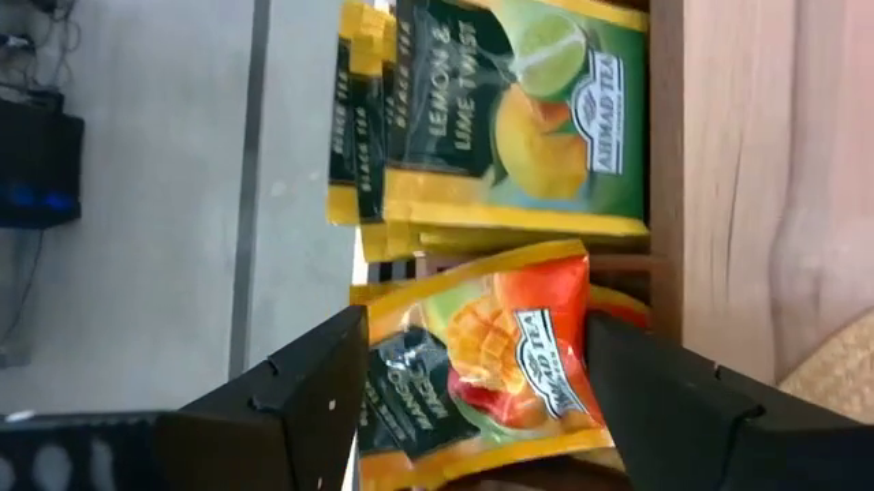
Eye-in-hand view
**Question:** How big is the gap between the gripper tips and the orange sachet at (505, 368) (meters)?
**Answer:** approx. 0.014 m

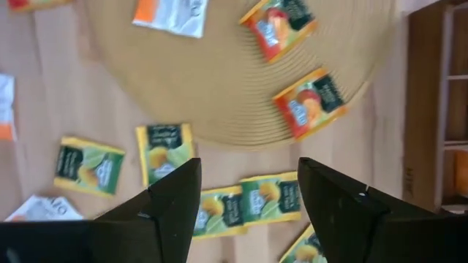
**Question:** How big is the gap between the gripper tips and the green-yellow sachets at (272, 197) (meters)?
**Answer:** approx. 0.214 m

